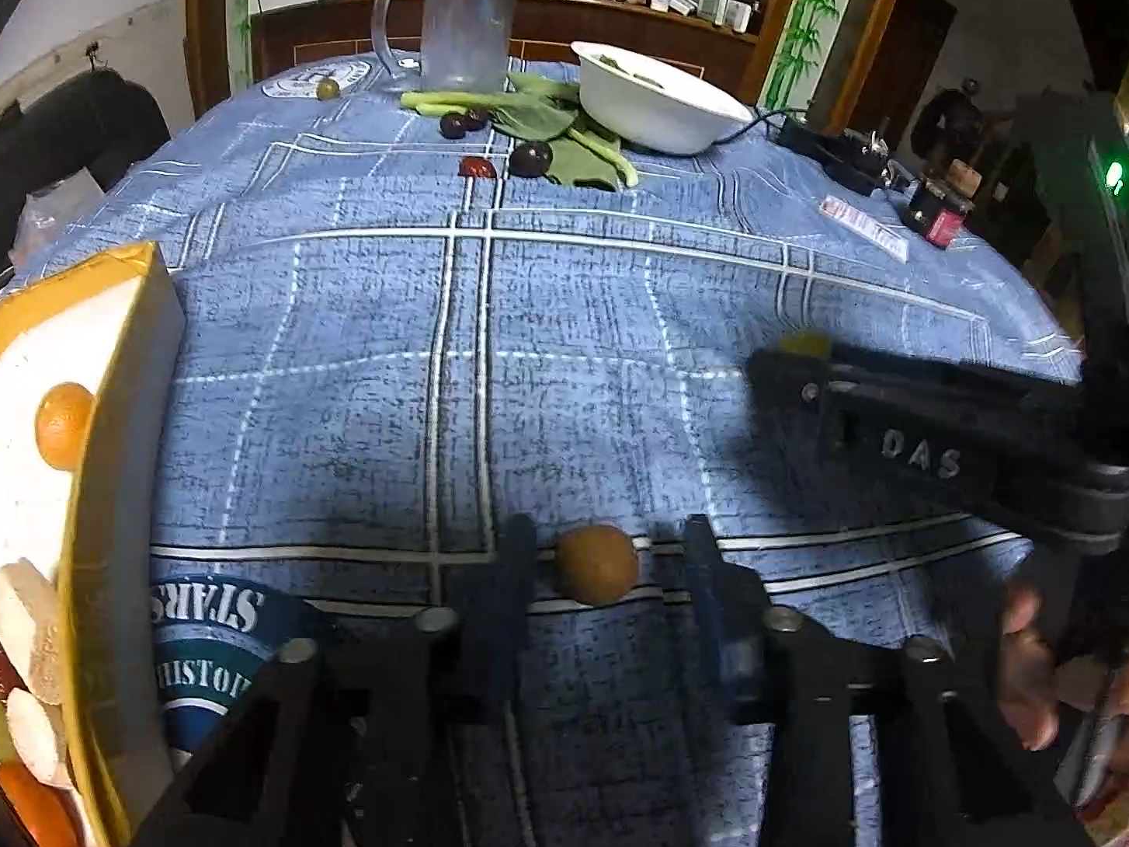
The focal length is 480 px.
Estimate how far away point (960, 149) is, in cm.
216.2
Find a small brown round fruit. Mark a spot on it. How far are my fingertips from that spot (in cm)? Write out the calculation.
Where the fingertips would meet: at (608, 527), depth ≈ 13.1 cm
Small brown round fruit: at (596, 558), depth ≈ 10.9 cm
Forward = object depth - fingertip depth = 10.9 - 13.1 = -2.2 cm
Right of the fingertips ≈ -0.3 cm
Down from the fingertips ≈ 0.2 cm
Straight-line distance = sqrt(forward^2 + right^2 + down^2) = sqrt((-2.2)^2 + (-0.3)^2 + 0.2^2) = 2.2 cm
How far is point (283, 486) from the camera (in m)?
0.117
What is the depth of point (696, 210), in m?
0.263
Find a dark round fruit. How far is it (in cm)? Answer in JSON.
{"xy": [532, 158], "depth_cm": 25.6}
